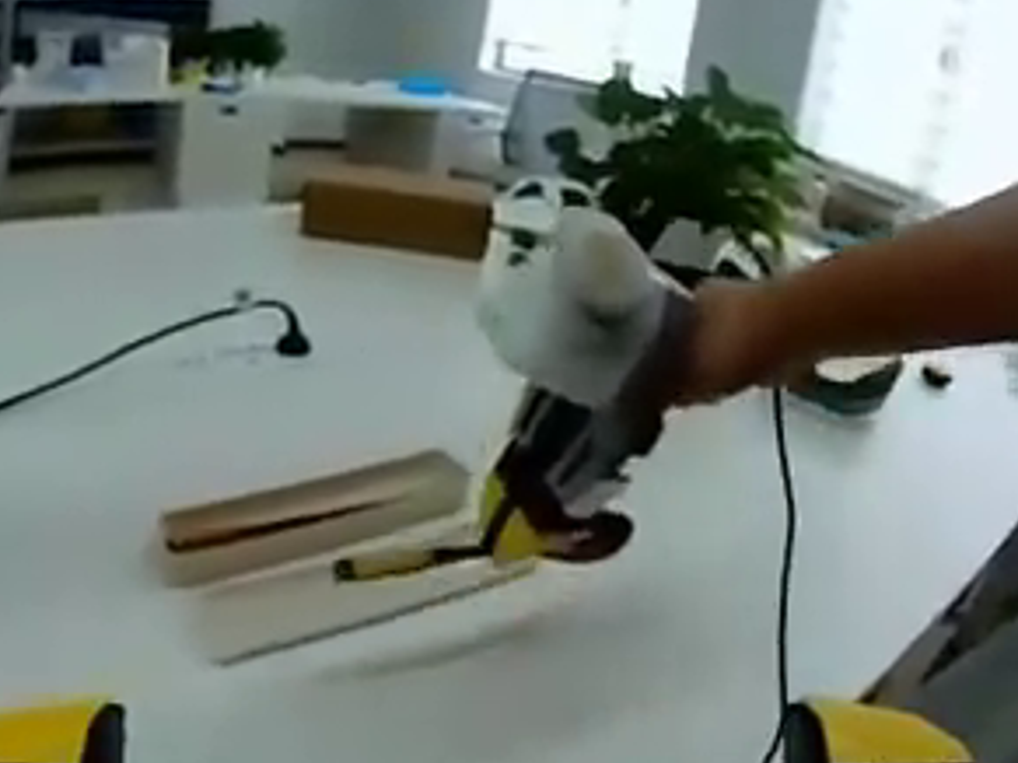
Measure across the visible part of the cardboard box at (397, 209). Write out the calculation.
Physical size ≈ 29.4 cm
Endpoints: (306, 196), (489, 224)
Size in pixels = √((489 − 306)² + (224 − 196)²) = 185 px
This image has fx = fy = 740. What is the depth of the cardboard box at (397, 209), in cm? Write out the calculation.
Distance = focal length × physical size / size in pixels = 740 × 29.4 / 185 = 117.6 cm
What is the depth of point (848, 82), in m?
2.58
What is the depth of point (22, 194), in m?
3.69
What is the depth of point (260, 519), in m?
0.48
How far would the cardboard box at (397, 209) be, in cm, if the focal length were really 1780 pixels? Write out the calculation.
Distance = focal length × physical size / size in pixels = 1780 × 29.4 / 185 = 282.9 cm
